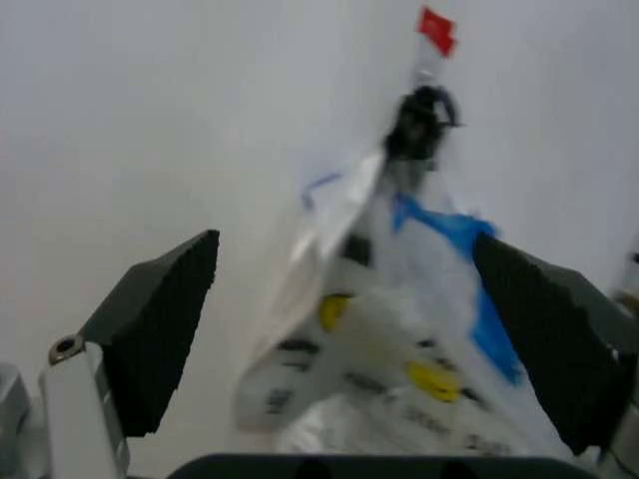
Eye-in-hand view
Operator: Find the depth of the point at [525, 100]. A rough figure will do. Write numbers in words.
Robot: forty-eight centimetres
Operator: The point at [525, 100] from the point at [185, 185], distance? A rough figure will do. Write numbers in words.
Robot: fifty centimetres
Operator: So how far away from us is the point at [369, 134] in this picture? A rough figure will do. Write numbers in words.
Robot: forty-five centimetres
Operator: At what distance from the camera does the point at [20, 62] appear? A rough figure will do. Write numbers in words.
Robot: thirty-five centimetres
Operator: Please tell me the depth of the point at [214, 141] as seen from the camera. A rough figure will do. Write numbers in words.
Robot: forty-one centimetres
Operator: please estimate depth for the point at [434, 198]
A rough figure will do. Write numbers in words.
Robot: forty-eight centimetres
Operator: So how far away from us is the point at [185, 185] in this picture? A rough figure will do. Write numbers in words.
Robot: forty-two centimetres
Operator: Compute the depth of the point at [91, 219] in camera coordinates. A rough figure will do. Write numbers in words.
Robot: forty-one centimetres
